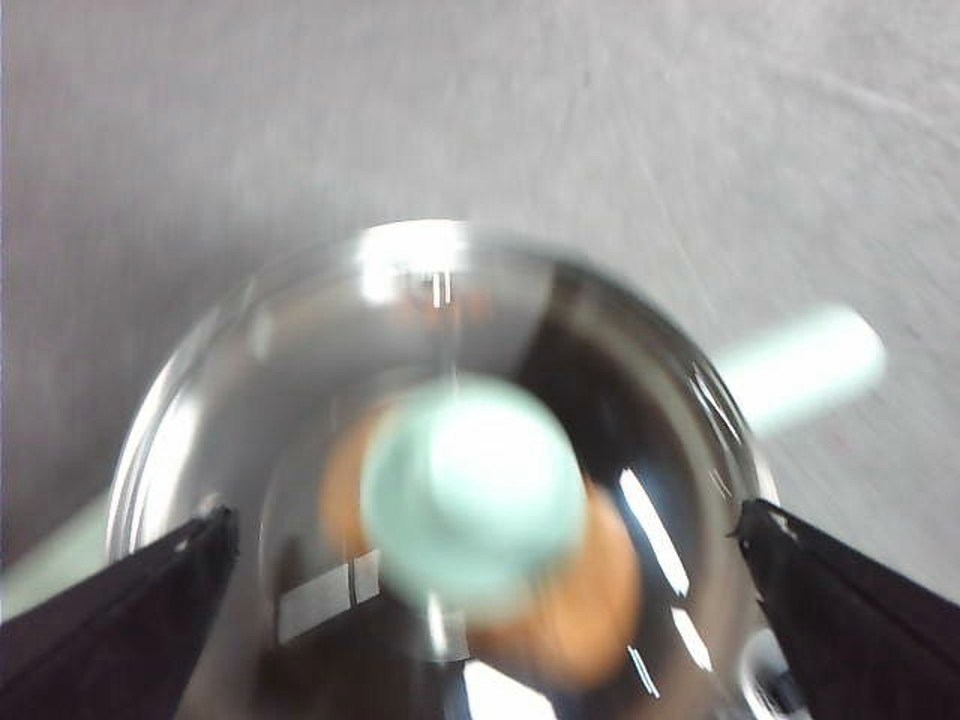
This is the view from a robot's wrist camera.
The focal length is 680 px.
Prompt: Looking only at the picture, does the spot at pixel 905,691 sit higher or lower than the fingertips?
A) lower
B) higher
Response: A

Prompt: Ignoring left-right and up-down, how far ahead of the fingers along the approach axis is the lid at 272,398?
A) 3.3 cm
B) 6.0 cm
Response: B

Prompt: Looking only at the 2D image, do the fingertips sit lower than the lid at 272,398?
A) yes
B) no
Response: A

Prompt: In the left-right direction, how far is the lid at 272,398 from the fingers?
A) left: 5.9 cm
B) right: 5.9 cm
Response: A

